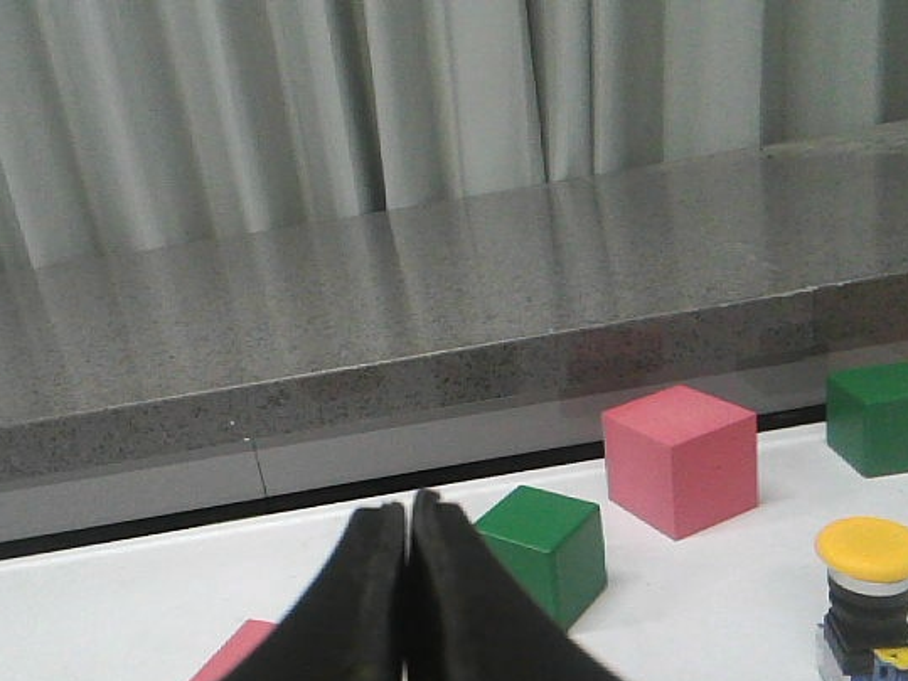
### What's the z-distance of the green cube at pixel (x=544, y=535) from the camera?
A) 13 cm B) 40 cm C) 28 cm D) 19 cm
B

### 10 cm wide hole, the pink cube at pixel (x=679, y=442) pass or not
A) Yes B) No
A

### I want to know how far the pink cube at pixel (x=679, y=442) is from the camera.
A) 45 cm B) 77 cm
A

